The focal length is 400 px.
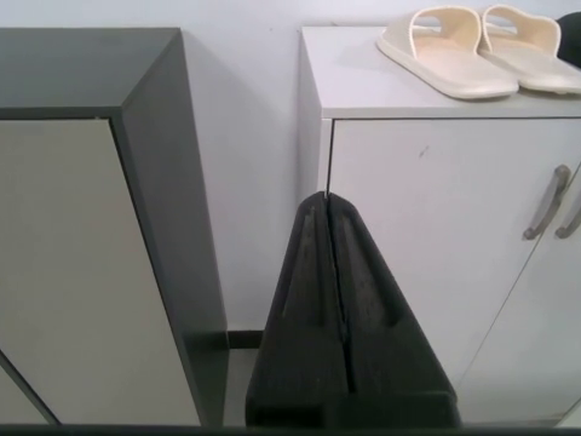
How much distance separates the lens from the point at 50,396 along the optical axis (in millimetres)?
544

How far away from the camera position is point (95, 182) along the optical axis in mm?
334

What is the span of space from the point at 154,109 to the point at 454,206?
12.27 inches

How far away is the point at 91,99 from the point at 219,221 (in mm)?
375

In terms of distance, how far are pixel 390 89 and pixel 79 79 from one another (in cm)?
27.9

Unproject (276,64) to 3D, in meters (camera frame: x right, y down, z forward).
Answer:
(-0.018, -0.204, 0.529)

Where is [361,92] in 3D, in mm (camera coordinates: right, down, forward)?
(63, -112, 355)

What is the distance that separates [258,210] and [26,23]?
0.396m

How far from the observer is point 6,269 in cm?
39.2

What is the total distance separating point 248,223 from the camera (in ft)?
2.234

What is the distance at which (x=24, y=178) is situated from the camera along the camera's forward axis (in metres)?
0.329

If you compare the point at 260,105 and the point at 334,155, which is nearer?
the point at 334,155

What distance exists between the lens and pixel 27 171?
1.067 ft

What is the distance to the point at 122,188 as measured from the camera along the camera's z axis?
33.9cm

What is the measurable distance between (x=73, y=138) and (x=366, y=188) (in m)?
0.254

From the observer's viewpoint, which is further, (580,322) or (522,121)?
(580,322)

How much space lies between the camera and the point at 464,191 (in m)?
0.387

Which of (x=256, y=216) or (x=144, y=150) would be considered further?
(x=256, y=216)

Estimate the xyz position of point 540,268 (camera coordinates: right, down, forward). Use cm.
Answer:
(29.2, 5.9, 45.7)

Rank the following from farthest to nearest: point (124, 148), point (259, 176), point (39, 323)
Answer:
1. point (259, 176)
2. point (39, 323)
3. point (124, 148)

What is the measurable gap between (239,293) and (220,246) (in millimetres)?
132

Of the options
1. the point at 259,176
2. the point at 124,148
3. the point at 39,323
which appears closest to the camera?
the point at 124,148

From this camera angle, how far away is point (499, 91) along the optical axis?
0.341m
